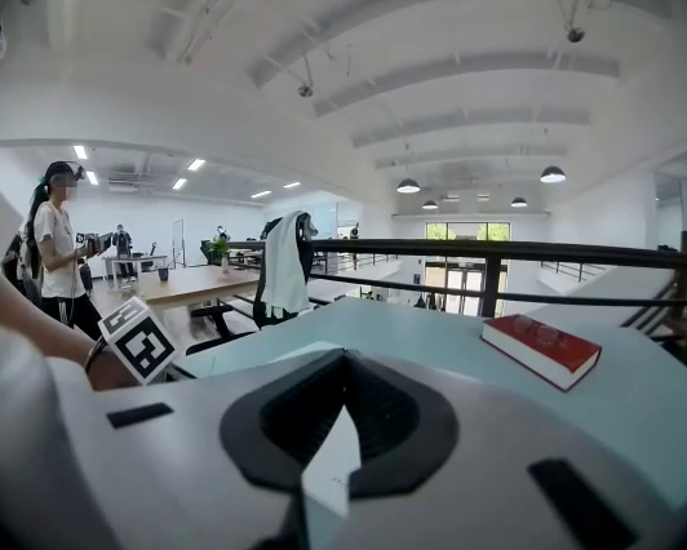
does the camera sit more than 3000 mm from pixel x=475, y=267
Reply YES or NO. YES
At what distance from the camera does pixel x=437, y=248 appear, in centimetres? 79.7 cm
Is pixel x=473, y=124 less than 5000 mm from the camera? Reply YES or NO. YES
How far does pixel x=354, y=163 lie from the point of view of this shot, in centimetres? 455.2 cm
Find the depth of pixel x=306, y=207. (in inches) 209.9 in
